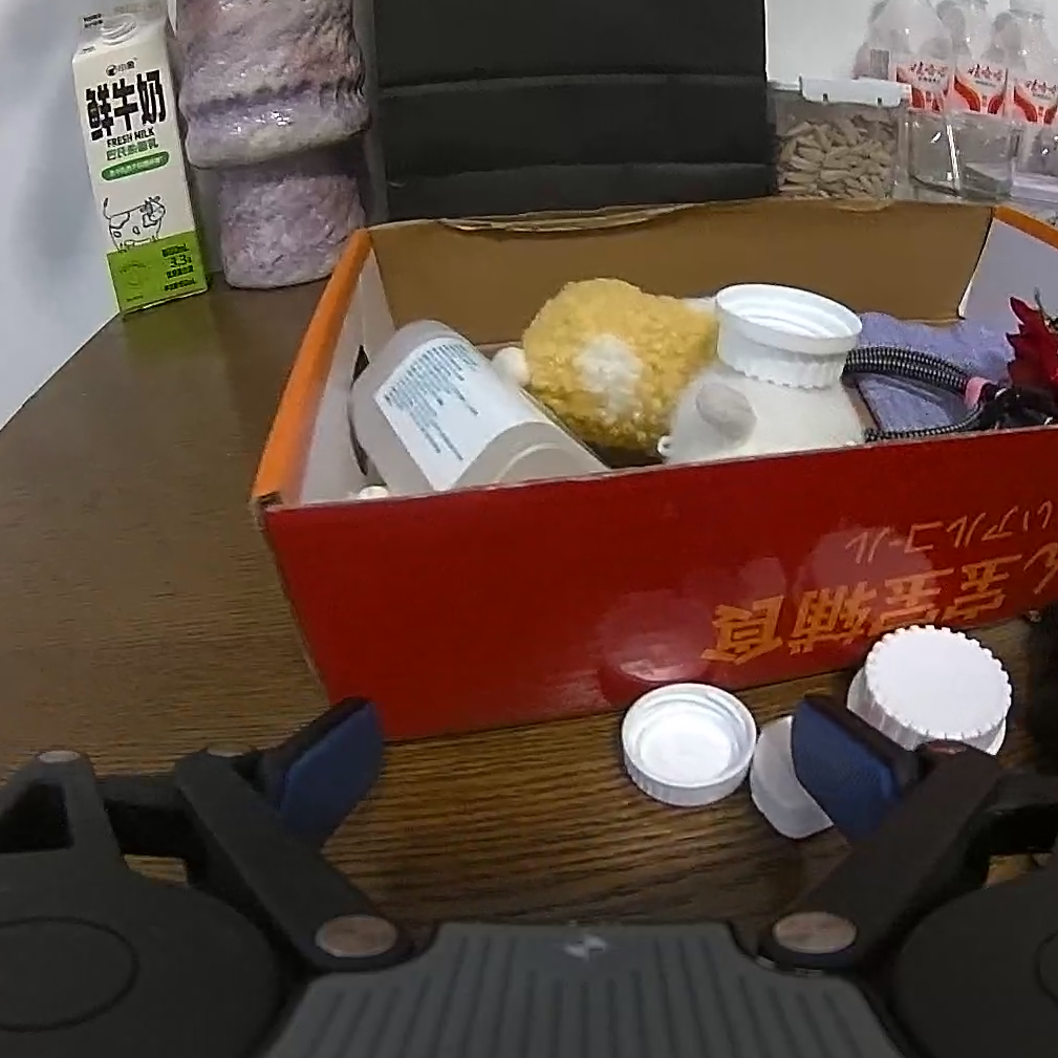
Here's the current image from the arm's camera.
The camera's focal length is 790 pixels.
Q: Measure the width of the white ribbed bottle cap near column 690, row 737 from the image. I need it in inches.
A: 1.2 in
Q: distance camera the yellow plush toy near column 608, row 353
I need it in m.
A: 0.245 m
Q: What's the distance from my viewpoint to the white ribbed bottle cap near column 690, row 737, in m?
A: 0.169 m
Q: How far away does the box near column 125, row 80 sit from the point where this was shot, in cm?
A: 41.5 cm
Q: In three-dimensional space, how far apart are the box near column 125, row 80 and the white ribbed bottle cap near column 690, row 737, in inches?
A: 21.7 in
